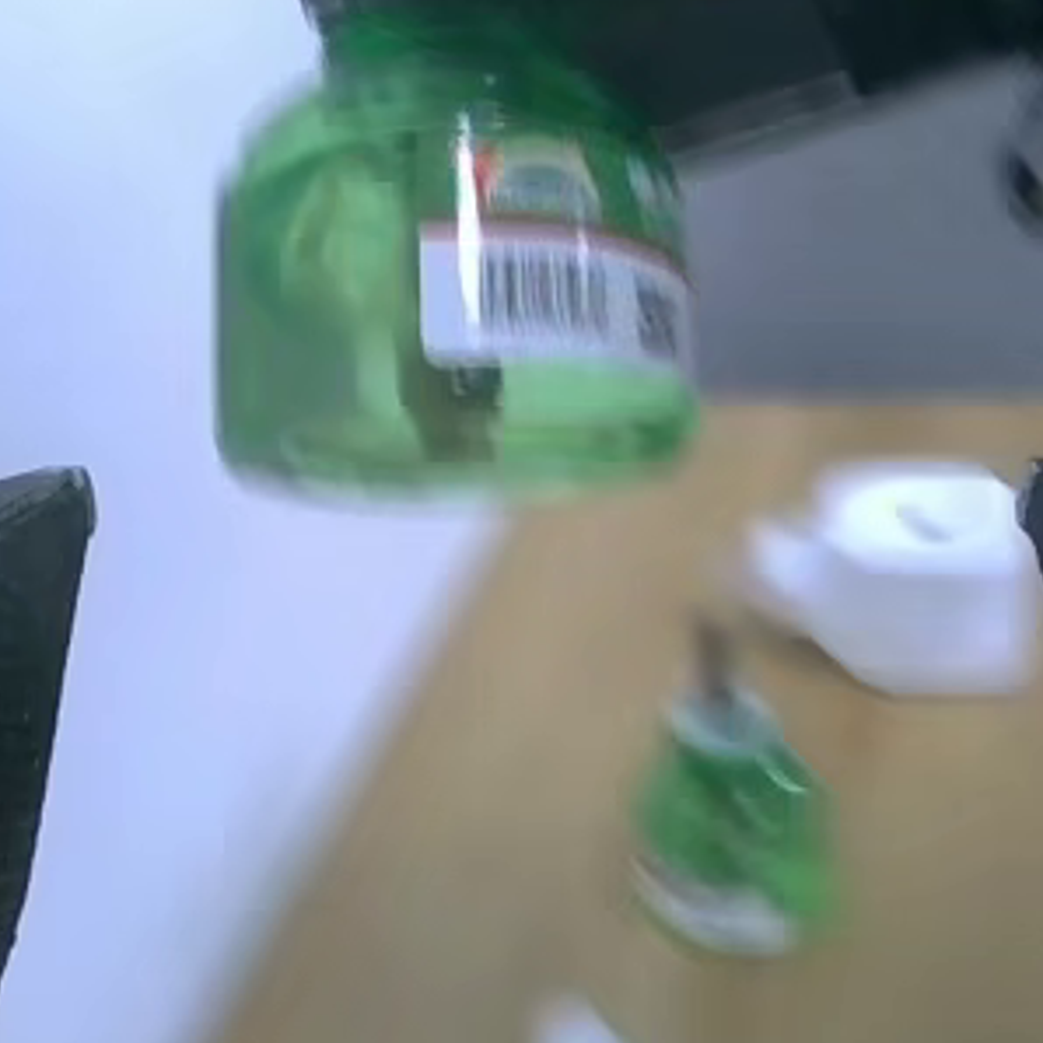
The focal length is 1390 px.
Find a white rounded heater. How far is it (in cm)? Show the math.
Position in the image: (897, 575)
Edges: (890, 460), (890, 694)
Size in the image = 694 - 460 = 234 px
Real size ≈ 6.7 cm
Depth = focal length · real size / size in the image = 1390 · 6.7 / 234 = 39.8 cm
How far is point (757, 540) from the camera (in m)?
0.469
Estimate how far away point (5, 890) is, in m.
0.082
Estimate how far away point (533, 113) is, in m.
0.115
